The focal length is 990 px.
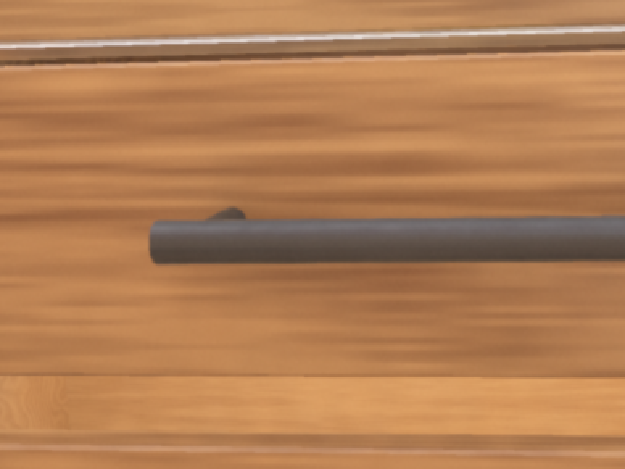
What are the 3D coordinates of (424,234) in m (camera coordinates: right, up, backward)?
(0.026, 0.000, -0.232)

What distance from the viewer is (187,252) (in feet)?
0.803

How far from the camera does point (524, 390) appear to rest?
0.466m

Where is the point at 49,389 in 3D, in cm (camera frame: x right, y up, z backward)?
(-12.4, -7.3, -49.8)

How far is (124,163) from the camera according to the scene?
28.2cm

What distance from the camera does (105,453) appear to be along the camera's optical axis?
26.5cm

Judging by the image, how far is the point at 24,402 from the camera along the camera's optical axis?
18.73 inches

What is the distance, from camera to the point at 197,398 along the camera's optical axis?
502 millimetres

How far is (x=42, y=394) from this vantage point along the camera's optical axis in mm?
492

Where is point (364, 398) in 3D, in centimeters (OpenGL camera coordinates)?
(2.6, -7.9, -48.3)

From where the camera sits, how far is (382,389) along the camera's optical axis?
0.480 meters

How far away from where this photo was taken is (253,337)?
0.283m

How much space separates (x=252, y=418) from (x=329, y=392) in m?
0.041
